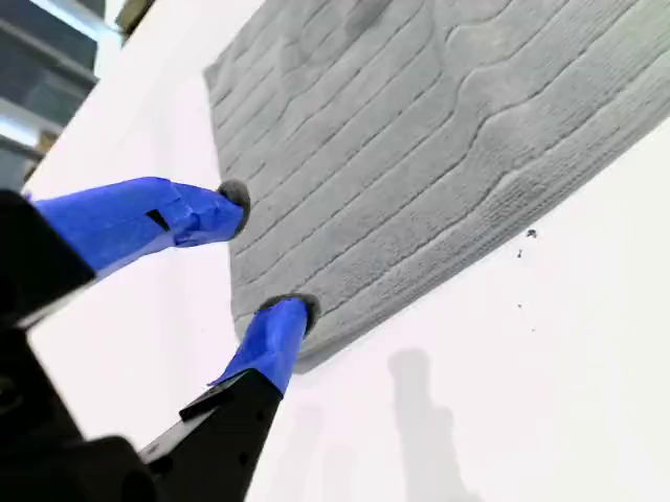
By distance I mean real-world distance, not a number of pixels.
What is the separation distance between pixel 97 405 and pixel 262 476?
0.188 meters

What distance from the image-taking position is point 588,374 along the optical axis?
0.154 meters

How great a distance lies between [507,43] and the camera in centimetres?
21.0

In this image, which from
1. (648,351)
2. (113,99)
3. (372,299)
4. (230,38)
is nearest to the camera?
(648,351)

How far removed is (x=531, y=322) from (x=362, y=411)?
83 millimetres

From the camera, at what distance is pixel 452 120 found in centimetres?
21.6

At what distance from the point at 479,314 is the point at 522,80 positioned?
0.099 m

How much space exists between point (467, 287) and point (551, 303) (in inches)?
1.29

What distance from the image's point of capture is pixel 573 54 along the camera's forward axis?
0.189 m

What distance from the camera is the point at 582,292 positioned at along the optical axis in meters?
0.161

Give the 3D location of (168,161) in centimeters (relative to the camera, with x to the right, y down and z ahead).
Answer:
(-14.3, -7.5, 39.8)

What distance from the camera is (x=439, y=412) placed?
185mm

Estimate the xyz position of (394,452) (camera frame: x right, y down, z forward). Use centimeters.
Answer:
(2.2, 8.2, 19.3)

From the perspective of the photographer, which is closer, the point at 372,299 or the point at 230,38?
the point at 372,299

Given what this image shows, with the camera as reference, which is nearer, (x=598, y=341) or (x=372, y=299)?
(x=598, y=341)

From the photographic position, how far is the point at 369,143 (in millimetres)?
248

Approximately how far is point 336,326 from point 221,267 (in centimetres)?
10.3

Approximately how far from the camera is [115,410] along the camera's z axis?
338 mm

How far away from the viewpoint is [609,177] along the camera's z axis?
165 millimetres

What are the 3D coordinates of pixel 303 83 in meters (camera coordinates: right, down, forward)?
(-0.023, -0.107, 0.304)

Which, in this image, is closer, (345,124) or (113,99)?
(345,124)

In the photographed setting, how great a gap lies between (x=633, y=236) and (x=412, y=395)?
3.93 inches

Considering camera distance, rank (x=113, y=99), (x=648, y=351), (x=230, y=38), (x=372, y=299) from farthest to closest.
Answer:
(x=113, y=99) > (x=230, y=38) > (x=372, y=299) > (x=648, y=351)
